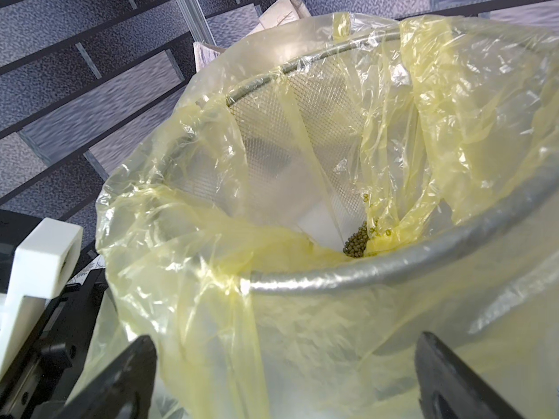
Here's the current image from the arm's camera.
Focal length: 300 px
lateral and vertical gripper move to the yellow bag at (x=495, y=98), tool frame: 129mm to the right, 50mm up.
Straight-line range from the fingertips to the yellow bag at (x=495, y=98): 184mm.
